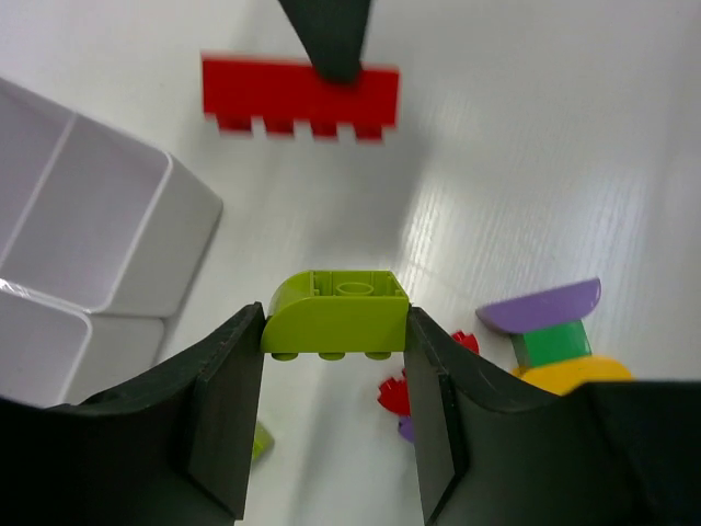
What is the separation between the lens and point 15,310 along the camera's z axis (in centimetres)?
22.5

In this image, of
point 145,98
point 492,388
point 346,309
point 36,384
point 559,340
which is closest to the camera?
point 492,388

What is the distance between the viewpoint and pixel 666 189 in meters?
0.26

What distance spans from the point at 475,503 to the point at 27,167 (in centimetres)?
30.3

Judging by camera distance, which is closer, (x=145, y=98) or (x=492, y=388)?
(x=492, y=388)

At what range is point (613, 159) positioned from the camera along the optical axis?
0.27 meters

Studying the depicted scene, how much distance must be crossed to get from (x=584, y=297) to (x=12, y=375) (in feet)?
1.04

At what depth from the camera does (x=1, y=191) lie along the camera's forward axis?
0.808ft

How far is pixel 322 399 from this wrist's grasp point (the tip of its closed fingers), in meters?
0.14

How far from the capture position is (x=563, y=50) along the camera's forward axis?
0.941 feet

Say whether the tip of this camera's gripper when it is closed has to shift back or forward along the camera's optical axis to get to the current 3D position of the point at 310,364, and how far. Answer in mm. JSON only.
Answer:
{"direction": "forward", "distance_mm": 122}

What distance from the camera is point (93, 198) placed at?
0.808 ft

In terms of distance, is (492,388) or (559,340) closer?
(492,388)

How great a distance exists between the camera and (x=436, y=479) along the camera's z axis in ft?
0.28

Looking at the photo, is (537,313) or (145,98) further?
(145,98)

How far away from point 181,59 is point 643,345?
1.216 ft

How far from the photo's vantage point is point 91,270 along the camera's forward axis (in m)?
0.26

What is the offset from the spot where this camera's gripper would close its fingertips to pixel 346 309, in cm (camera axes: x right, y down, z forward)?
(0.4, -0.4, -1.4)

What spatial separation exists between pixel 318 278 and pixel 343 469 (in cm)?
15.5

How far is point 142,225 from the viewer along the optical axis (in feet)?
0.74

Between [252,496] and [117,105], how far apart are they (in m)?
0.29

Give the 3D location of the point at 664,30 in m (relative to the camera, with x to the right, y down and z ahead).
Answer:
(0.204, -0.153, 0.280)

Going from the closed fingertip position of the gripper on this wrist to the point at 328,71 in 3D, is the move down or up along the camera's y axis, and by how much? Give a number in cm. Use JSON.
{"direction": "up", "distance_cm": 7.5}

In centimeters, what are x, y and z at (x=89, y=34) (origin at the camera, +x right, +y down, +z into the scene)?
(-21.2, -18.2, 33.9)

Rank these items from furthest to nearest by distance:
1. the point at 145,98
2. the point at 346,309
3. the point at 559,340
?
the point at 145,98 > the point at 559,340 > the point at 346,309

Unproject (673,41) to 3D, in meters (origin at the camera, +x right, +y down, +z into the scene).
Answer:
(0.208, -0.145, 0.278)

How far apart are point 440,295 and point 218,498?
20.1cm
